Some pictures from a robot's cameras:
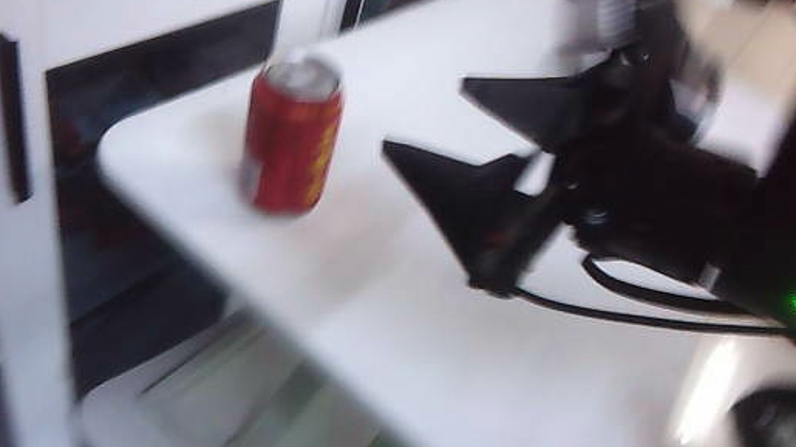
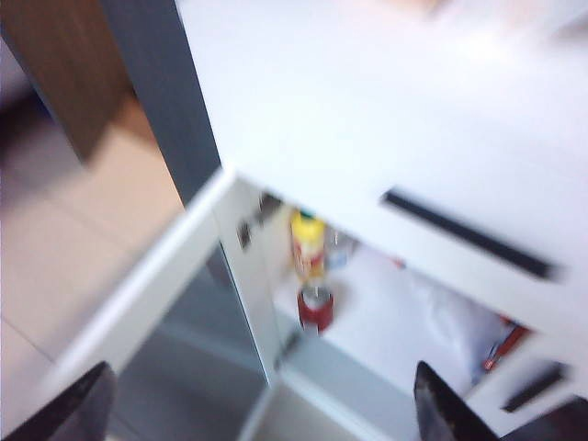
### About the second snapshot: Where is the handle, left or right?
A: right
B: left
A

